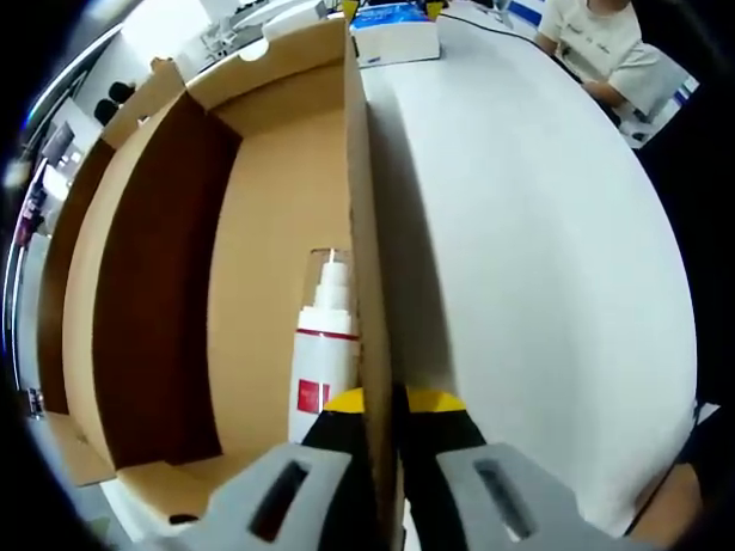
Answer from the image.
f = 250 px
Estimate the distance from the camera to the white bottle at <319, 344>. Report lengths in millimetres. Just the number.
=> 108
What distance is the white table at <526, 250> from the camera at, in millimetres? Just the number.
=> 133
So how far away from us is the point at <526, 360> in this picture, in millimetres? Just the number.
=> 116
What's the camera's distance to the point at <236, 130>, in millimetres? Just the number.
=> 203
Need to know the nearer one: the open shoe box at <167, 259> or the point at <574, 318>.
=> point at <574, 318>
